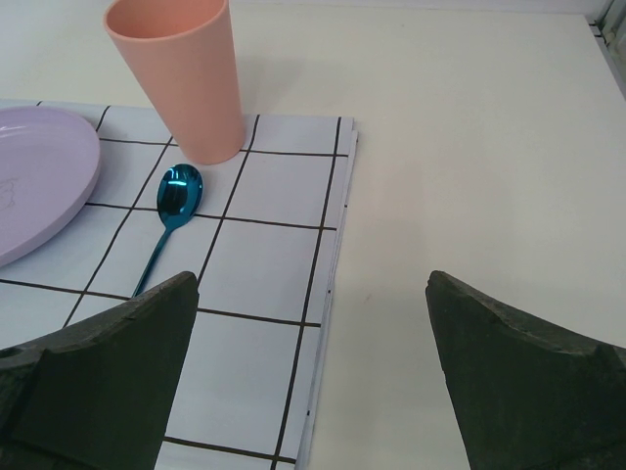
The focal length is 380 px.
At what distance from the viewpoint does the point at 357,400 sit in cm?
23.1

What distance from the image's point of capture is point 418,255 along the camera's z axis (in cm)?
29.1

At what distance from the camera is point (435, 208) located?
1.039ft

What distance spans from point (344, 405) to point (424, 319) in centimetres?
7.8

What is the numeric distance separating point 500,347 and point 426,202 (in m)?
0.240

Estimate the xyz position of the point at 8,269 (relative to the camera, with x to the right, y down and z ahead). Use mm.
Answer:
(-243, 27, 298)

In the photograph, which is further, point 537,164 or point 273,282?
point 537,164

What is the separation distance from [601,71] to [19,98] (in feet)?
2.174

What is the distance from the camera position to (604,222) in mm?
301

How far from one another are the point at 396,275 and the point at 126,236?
21.9cm

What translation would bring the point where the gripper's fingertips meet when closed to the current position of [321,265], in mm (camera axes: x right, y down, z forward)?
(6, 6, 139)

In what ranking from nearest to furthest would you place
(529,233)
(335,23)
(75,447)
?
(75,447) → (529,233) → (335,23)

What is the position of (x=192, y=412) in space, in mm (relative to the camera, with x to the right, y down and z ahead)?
(-75, 108, 231)

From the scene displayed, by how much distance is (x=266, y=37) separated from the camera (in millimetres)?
496

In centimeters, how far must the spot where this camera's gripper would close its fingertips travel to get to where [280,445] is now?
12.6

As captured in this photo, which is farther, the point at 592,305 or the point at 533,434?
the point at 592,305

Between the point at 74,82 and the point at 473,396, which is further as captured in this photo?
the point at 74,82

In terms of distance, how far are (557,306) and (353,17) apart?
1.469ft

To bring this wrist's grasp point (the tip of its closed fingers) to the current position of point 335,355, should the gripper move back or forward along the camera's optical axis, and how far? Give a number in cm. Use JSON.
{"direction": "forward", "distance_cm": 9.9}

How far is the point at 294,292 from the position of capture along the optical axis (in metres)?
0.276

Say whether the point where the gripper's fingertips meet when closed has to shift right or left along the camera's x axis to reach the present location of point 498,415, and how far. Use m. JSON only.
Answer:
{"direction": "right", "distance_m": 0.047}

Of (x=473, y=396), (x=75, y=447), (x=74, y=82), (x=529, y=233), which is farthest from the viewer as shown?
(x=74, y=82)

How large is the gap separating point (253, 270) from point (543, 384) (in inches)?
9.14

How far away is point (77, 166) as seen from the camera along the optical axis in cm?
35.2

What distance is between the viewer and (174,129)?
1.059 feet

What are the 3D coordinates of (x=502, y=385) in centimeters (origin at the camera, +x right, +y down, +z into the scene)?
(4.5, 3.6, 9.1)

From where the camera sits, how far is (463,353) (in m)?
0.114
